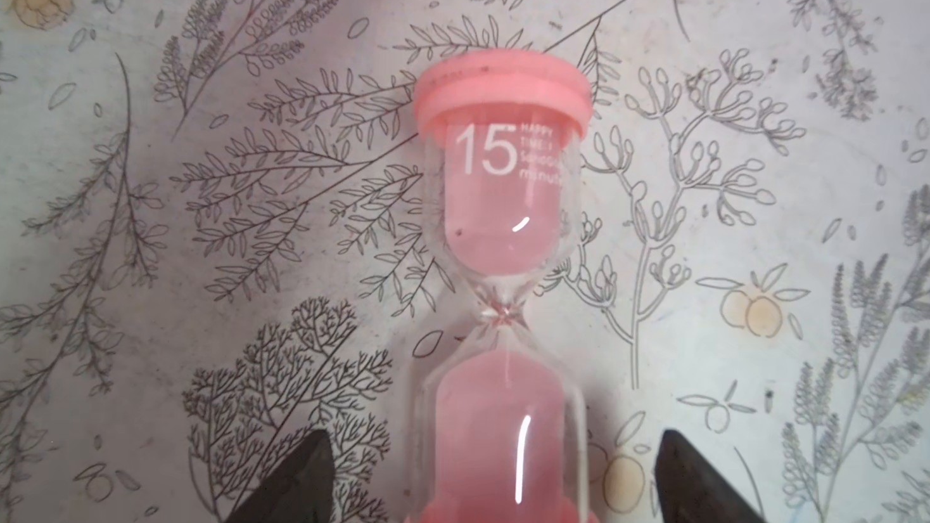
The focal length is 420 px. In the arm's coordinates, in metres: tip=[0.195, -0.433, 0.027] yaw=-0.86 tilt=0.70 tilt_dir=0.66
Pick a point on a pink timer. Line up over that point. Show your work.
Pink timer: pixel (500, 104)
Where the gripper would land: (498, 424)
Offset right in the image ≈ -0.001 m
Offset up in the image ≈ 0.068 m
Image right, in the arm's axes = (cos(yaw), sin(yaw)) = (cos(-0.86), sin(-0.86)) = (0.652, -0.758)
Image up, in the arm's axes = (-sin(yaw), cos(yaw)) = (0.758, 0.652)
Move = offset right · image right + offset up · image up = -0.001 · (0.652, -0.758) + 0.068 · (0.758, 0.652) = (0.051, 0.045) m
New position = tip + move = (0.195, -0.433) + (0.051, 0.045) = (0.246, -0.388) m
Distance to move = √(0.051² + 0.045²) = 0.068 m
Lined up before the move (within 0.02 m)? 0.068 ≥ 0.02, so no
